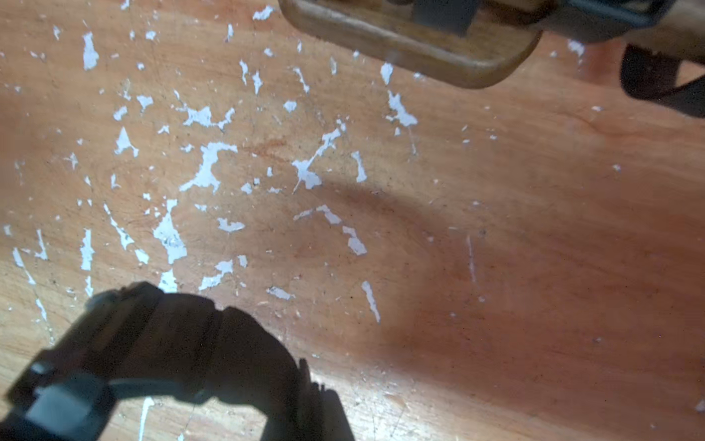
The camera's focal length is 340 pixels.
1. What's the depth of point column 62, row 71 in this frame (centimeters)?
About 17.0 cm from the camera.
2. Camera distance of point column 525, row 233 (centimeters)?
17.1 cm, roughly.
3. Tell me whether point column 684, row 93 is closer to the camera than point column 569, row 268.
Yes
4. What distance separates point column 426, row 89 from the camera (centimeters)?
Close to 17.4 cm.
